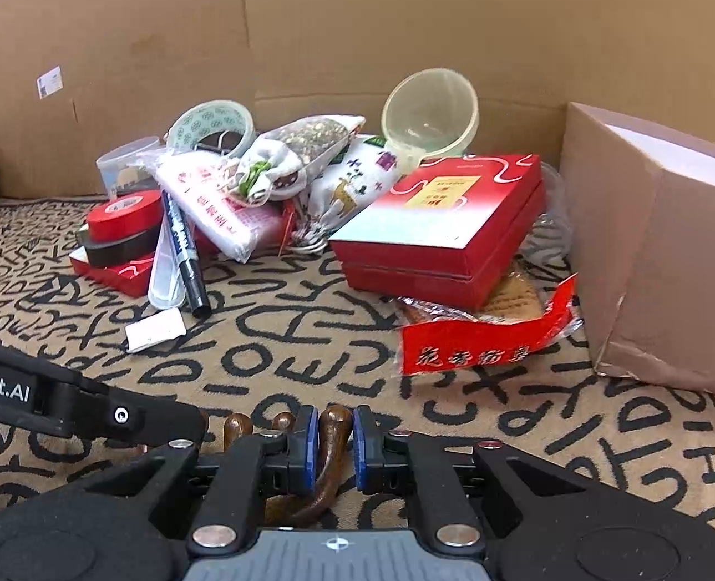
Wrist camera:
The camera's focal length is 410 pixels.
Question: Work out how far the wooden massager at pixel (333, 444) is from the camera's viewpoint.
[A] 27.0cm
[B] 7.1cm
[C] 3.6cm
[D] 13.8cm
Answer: [D] 13.8cm

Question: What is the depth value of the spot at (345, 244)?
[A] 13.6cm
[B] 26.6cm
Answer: [B] 26.6cm

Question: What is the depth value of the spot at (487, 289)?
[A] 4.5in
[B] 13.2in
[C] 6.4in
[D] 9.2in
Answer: [D] 9.2in

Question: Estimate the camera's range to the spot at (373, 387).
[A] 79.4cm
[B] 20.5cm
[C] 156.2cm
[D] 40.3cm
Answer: [B] 20.5cm

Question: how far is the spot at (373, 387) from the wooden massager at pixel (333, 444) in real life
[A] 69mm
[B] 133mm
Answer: [A] 69mm

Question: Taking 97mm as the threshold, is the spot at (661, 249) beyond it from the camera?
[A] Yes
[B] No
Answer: [A] Yes

